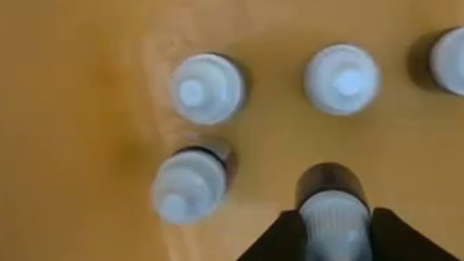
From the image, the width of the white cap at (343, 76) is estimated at 1.9 centimeters.
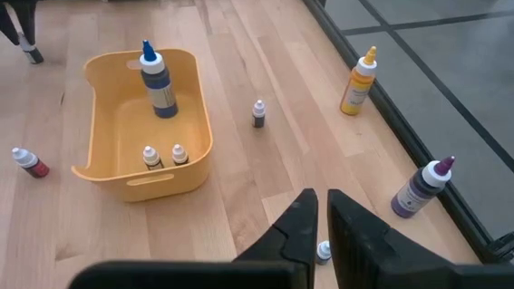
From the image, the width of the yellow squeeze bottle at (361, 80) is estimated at 3.4 centimeters.
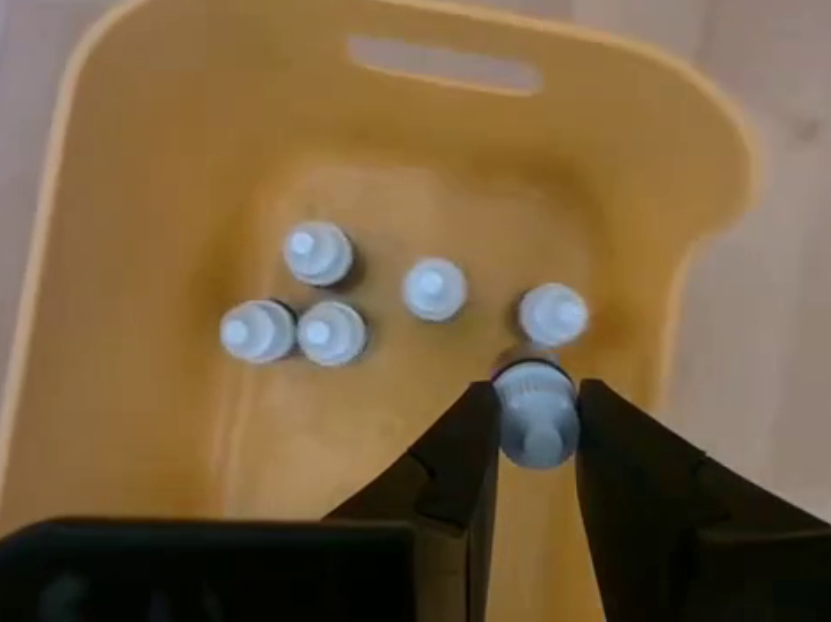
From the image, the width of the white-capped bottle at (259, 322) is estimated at 1.8 centimeters.
